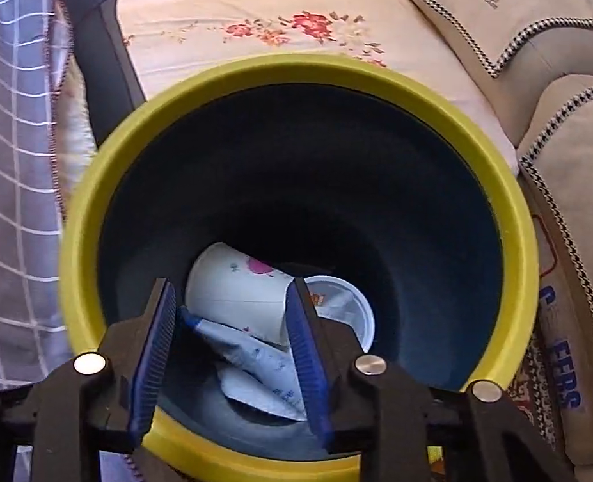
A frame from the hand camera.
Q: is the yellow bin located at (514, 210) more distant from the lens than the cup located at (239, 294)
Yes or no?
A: No.
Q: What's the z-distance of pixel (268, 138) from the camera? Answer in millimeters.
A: 251 mm, roughly.
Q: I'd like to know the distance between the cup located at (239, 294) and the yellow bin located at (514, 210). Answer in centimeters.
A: Approximately 19.8 cm.
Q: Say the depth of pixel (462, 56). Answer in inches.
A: Looks like 34.8 in.
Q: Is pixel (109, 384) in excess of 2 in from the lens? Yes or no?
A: Yes.
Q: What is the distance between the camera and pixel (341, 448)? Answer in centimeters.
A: About 7.1 cm from the camera.
